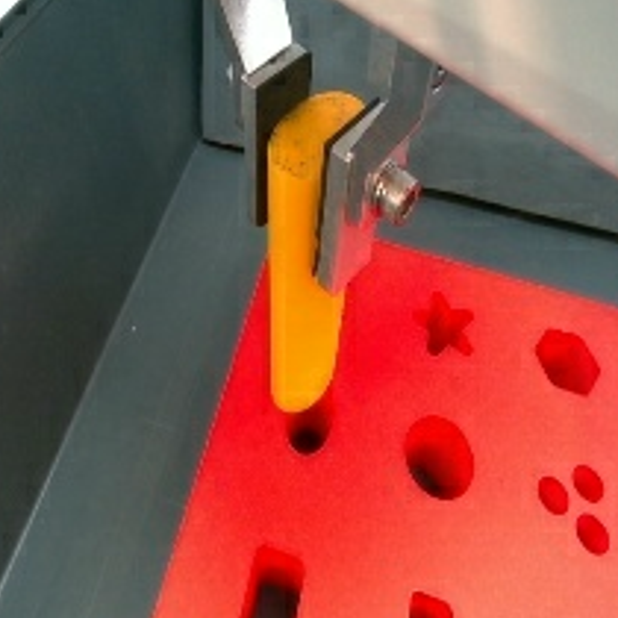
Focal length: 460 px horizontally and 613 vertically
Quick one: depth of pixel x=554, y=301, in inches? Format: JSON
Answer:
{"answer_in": 11.6}
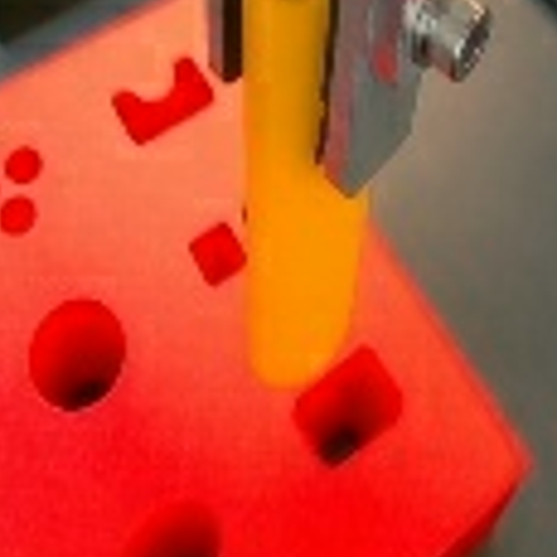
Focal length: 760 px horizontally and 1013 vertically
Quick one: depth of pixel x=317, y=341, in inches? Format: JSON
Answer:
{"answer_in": 7.7}
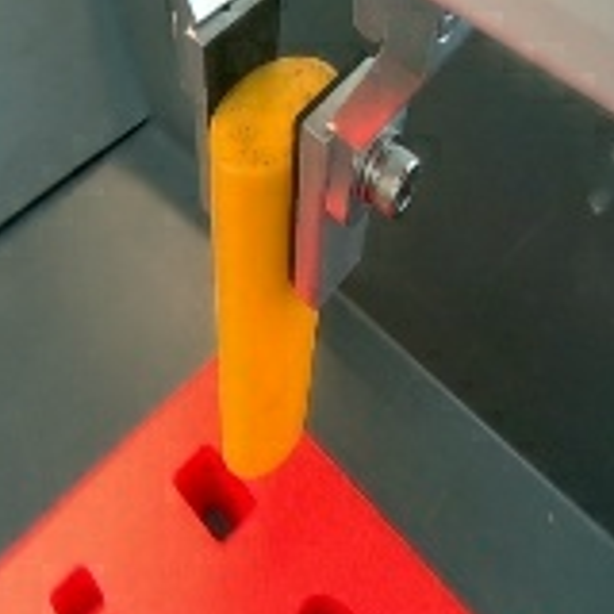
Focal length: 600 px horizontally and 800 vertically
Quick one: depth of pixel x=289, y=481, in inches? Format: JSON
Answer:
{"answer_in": 11.1}
